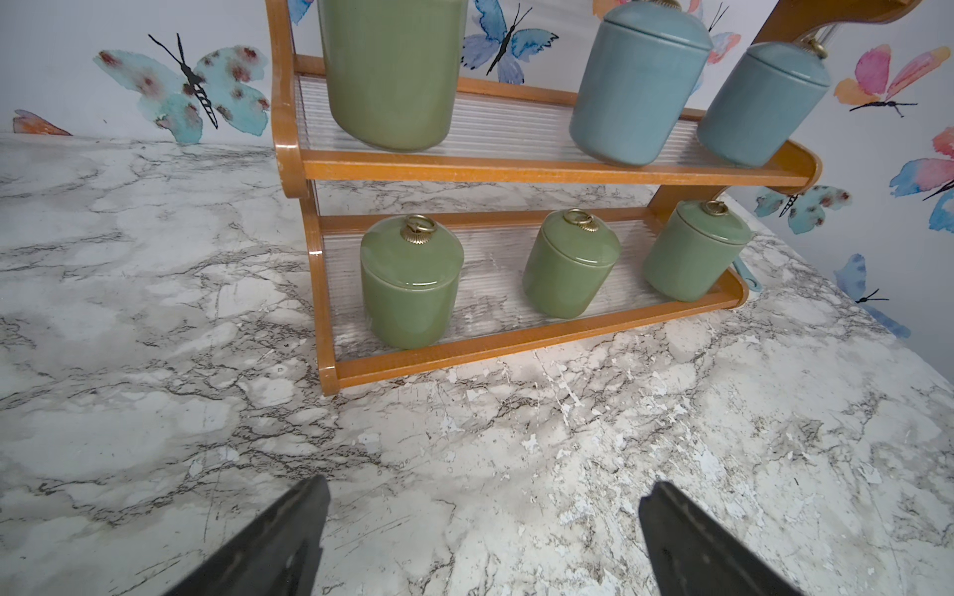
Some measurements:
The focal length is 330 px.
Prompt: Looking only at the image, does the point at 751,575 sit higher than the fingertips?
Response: No.

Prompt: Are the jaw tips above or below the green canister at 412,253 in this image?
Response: In the image, the jaw tips are below the green canister at 412,253.

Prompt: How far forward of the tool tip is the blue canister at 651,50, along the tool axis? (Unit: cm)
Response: About 18.3 centimeters.

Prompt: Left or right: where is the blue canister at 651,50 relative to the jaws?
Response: The answer is right.

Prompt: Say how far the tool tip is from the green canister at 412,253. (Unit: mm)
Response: 162 millimeters, roughly.

